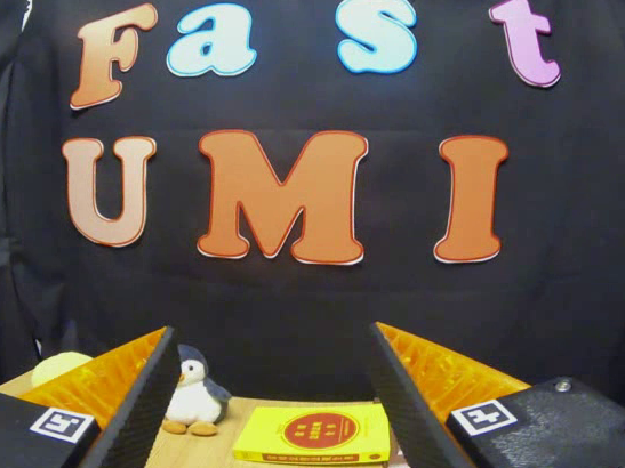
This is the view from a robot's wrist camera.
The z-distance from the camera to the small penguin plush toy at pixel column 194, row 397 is 63 cm.
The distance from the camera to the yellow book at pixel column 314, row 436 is 59 cm.
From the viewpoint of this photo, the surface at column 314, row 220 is 80 cm away.
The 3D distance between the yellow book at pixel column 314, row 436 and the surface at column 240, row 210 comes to 56 cm.
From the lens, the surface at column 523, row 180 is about 75 cm away.
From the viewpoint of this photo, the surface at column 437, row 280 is 80 cm away.
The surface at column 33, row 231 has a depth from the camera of 92 cm.
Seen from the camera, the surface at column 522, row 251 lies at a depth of 77 cm.
